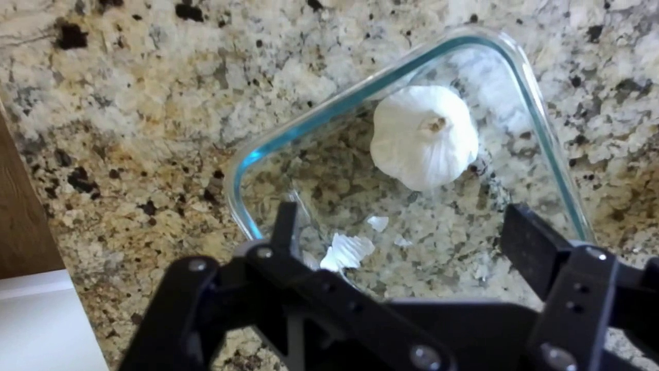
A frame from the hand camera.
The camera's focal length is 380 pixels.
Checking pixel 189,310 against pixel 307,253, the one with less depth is pixel 189,310.
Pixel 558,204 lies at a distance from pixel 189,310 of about 10.0 inches.
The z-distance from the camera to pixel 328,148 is 10.0 inches.
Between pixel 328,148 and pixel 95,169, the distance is 6.5 inches.
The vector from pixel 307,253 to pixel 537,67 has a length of 7.7 inches.
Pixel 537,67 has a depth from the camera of 9.2 inches.
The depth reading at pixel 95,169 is 10.4 inches.
